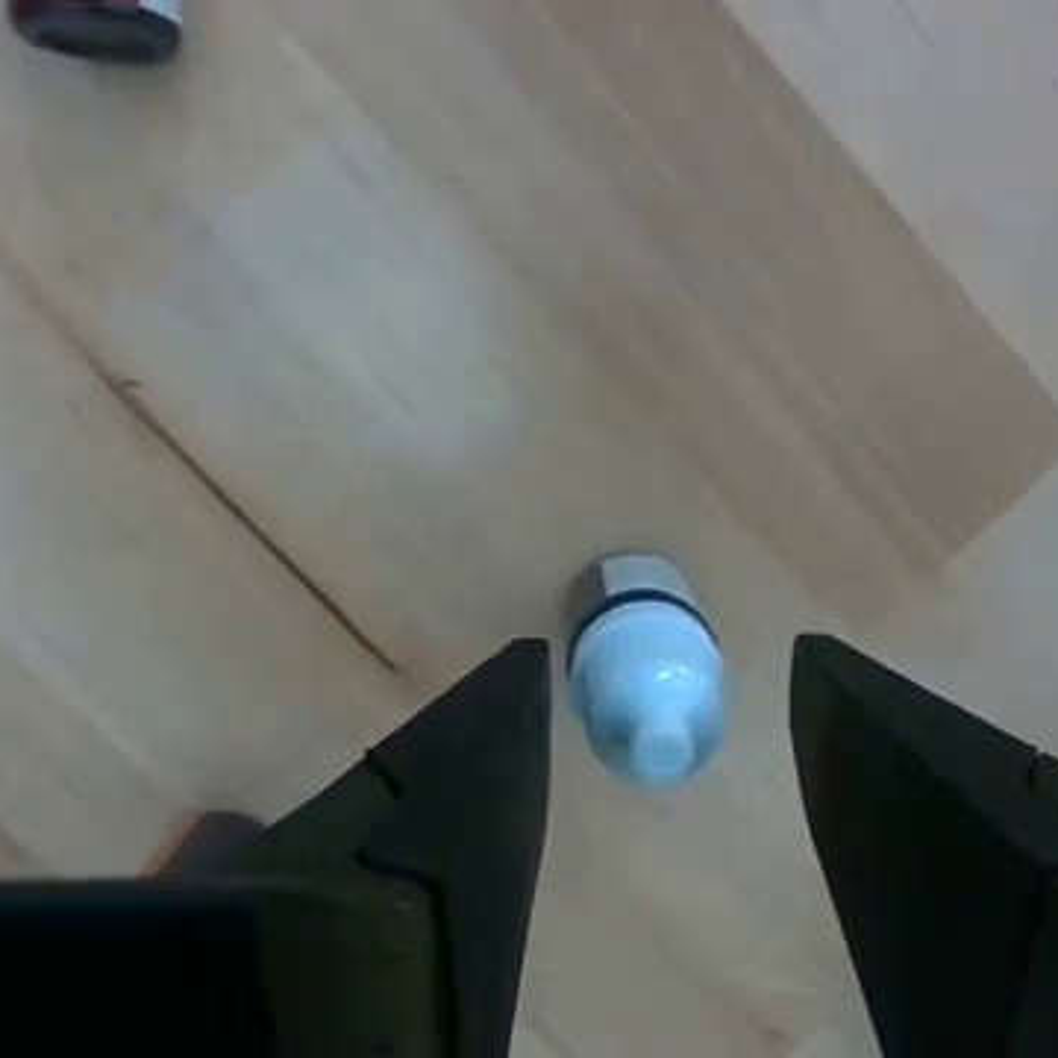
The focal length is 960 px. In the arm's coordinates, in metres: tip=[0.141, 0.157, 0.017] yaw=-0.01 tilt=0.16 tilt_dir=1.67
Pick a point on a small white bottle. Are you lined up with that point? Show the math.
Small white bottle: at (636, 683)
Spot straight below the gripper: (693, 686)
Offset right in the picture ≈ -0.007 m
Offset up in the picture ≈ 0.003 m
Picture right, in the arm's axes = (cos(yaw), sin(yaw)) = (cos(-0.01), sin(-0.01)) = (1.000, -0.010)
Picture up, in the arm's axes = (-sin(yaw), cos(yaw)) = (0.010, 1.000)
Move = offset right * picture right + offset up * picture up = -0.007 * (1.000, -0.010) + 0.003 * (0.010, 1.000) = (-0.007, 0.003) m
New position = tip + move = (0.141, 0.157) + (-0.007, 0.003) = (0.134, 0.160) m
Distance to move = sqrt((-0.007)^2 + 0.003^2) = 0.008 m
Lined up (within 0.02 m)? 0.008 < 0.02, so yes
